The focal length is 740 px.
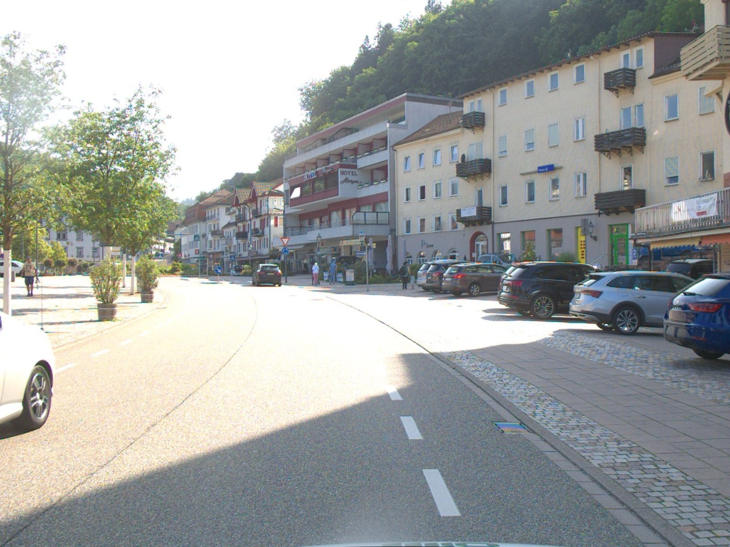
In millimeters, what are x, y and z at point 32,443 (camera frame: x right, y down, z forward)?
(-2999, 1467, 6819)

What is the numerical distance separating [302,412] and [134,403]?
2110 mm

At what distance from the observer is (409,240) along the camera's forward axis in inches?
2712

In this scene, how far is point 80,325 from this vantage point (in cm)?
2197

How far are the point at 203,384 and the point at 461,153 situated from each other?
2136 inches

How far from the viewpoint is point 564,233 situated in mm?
51474

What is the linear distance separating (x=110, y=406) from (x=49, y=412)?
3.06ft

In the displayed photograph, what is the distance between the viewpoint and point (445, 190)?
63940 millimetres

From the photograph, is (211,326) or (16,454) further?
(211,326)

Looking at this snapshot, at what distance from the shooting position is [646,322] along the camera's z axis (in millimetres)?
17091

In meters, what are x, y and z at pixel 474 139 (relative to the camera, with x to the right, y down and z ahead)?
(9.03, -10.56, 60.48)

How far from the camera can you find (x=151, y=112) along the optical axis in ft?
96.1

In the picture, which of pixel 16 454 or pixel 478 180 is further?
pixel 478 180

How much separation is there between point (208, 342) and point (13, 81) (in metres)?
6.57

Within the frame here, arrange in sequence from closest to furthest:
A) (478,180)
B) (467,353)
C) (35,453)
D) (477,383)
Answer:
(35,453), (477,383), (467,353), (478,180)

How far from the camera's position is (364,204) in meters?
77.8

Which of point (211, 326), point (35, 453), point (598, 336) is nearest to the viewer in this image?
point (35, 453)

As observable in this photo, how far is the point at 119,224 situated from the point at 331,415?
2171 cm

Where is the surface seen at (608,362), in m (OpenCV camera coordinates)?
(4.00, 1.39, 11.92)

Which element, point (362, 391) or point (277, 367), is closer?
point (362, 391)

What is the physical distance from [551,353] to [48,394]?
8.82 m

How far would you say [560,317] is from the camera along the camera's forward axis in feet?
77.8

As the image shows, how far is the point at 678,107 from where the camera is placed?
142ft
